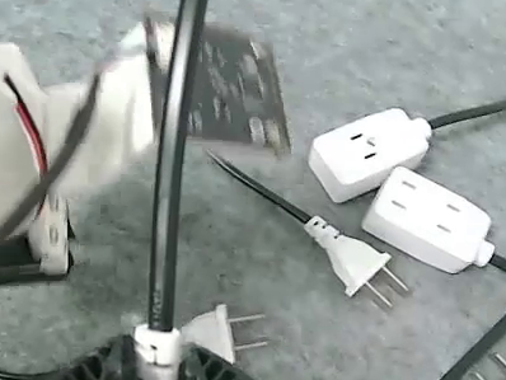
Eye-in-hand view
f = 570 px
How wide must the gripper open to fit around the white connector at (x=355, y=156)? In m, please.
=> 0.033 meters.
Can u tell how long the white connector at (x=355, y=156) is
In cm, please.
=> 6.0 centimeters.
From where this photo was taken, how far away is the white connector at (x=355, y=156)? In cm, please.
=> 27.2 centimeters.
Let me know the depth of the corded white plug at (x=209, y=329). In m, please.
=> 0.241 meters.
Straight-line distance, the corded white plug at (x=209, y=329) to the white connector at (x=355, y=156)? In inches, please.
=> 4.3 inches.
